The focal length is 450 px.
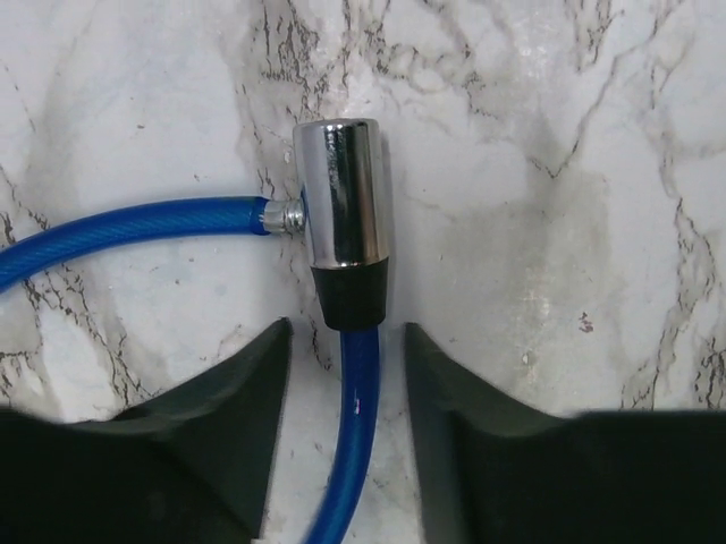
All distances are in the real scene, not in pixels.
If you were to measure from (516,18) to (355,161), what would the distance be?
2.61 inches

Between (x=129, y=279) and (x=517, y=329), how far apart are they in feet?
0.449

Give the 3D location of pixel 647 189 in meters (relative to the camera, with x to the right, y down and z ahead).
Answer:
(0.088, -0.027, 0.138)

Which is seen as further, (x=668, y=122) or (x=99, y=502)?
(x=668, y=122)

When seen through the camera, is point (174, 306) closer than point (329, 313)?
No

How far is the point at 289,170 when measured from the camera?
14.5cm

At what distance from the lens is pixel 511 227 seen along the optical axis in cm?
14.3

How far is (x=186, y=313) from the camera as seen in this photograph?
15.8 cm

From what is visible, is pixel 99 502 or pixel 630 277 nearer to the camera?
pixel 99 502

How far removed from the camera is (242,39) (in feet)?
0.449

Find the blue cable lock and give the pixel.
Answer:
(136,221)

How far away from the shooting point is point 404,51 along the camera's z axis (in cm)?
13.4

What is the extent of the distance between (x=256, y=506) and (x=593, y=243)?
0.410 feet

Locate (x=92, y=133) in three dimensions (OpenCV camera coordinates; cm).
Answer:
(-9.1, -4.8, 14.7)

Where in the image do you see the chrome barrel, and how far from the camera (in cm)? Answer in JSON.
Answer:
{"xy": [340, 186], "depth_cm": 12.1}

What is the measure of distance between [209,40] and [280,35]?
0.023 meters

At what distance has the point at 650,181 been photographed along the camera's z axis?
13.7cm

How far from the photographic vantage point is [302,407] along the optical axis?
0.535 ft

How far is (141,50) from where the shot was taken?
5.51 inches
